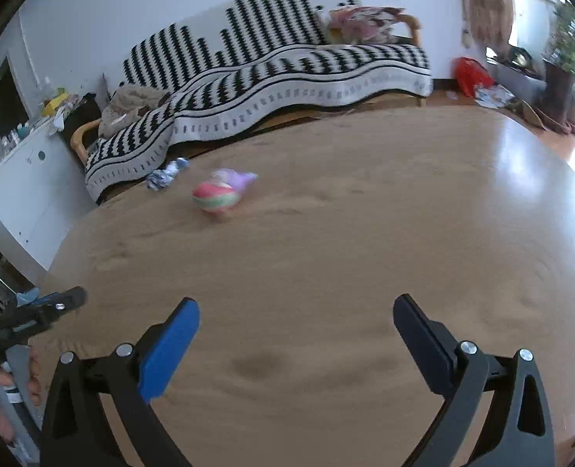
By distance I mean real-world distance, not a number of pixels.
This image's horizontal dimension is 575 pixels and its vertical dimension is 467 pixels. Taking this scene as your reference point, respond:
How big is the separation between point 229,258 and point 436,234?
21.1 cm

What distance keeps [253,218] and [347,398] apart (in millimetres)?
209

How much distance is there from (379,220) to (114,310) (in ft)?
1.105

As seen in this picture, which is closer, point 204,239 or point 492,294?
point 492,294

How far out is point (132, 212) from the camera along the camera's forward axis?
37.6 centimetres

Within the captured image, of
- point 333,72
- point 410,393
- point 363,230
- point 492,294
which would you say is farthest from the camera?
point 333,72

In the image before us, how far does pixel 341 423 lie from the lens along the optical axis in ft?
0.403

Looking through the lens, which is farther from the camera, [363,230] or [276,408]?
[363,230]

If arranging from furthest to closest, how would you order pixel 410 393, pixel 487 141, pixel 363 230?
pixel 487 141 → pixel 363 230 → pixel 410 393

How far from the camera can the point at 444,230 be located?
0.648 feet

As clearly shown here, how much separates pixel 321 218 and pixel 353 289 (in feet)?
0.284

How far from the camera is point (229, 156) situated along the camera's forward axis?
39.2cm

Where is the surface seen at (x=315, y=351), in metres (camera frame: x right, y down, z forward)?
(0.020, 0.089, 0.164)

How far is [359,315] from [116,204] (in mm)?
521

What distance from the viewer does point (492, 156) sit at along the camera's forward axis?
0.243 metres

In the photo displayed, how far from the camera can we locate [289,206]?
0.272 metres

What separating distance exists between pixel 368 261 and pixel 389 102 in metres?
0.933

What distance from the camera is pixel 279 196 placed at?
0.287m

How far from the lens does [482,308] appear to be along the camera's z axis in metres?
0.140

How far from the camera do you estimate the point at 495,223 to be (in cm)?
18.2

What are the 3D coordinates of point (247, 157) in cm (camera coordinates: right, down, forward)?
(-6.6, -12.4, 37.3)

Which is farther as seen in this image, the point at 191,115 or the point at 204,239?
the point at 191,115

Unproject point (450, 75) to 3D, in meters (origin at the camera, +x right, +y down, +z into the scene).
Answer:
(1.397, -1.382, 1.356)
